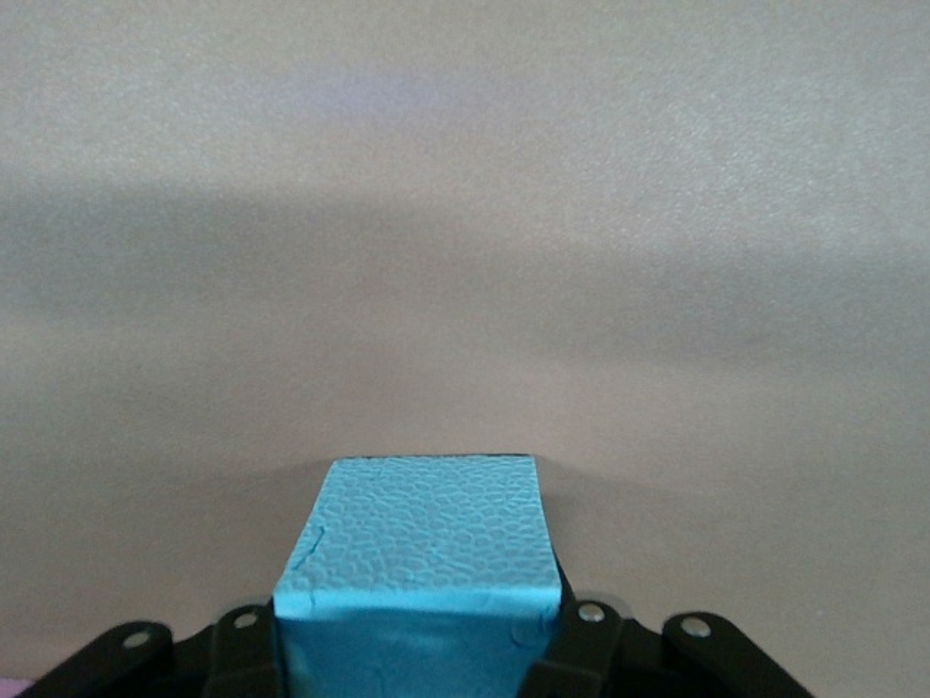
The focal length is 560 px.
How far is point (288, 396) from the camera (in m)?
0.16
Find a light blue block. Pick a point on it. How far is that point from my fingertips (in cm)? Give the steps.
Where the fingertips would meet: at (431, 556), depth ~ 16.4 cm
Light blue block: at (417, 589), depth ~ 11.0 cm
Ahead = object depth - fingertip depth = 11.0 - 16.4 = -5.4 cm
Right of the fingertips ~ 0.1 cm
Down from the fingertips ~ -1.3 cm
Total distance = sqrt(ahead**2 + right**2 + down**2) = sqrt((-5.4)**2 + 0.1**2 + (-1.3)**2) = 5.6 cm
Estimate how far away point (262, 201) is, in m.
0.15
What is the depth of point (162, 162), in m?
0.15
